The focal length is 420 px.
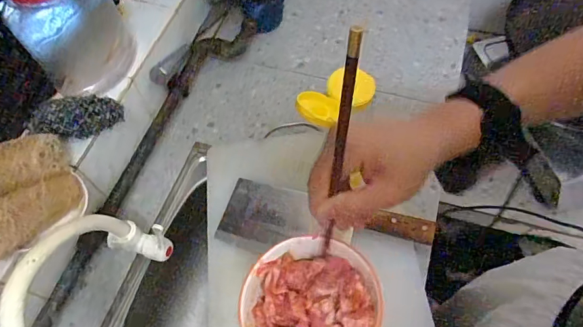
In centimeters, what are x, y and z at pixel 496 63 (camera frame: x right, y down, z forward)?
(43.6, -21.4, 88.5)

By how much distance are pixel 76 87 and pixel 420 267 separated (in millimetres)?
536

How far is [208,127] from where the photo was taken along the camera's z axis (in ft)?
2.302

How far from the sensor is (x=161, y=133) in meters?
0.635

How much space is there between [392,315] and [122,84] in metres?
0.484

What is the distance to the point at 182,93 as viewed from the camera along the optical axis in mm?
688

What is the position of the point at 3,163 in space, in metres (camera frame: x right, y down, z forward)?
(-0.301, 0.000, 0.435)

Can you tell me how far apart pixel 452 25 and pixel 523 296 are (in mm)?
540

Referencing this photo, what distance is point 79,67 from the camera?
533 mm

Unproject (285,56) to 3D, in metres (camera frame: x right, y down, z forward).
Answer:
(-0.010, -0.191, 0.743)

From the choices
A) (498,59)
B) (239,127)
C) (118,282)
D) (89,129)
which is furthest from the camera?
(498,59)

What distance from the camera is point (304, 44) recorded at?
0.758m

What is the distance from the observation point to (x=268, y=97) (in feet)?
2.326

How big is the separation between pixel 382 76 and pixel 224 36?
289mm

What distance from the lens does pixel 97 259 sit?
0.570 meters

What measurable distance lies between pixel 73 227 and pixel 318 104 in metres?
0.282

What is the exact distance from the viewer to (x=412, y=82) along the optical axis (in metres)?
0.743

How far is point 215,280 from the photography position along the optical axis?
595 millimetres

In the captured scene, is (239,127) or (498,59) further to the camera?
(498,59)

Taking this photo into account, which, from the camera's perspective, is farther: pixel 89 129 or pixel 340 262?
pixel 89 129

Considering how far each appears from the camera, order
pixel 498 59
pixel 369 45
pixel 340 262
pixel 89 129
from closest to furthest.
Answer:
pixel 340 262 → pixel 89 129 → pixel 369 45 → pixel 498 59

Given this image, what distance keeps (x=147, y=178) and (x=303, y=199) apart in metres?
0.233

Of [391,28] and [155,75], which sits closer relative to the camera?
[155,75]
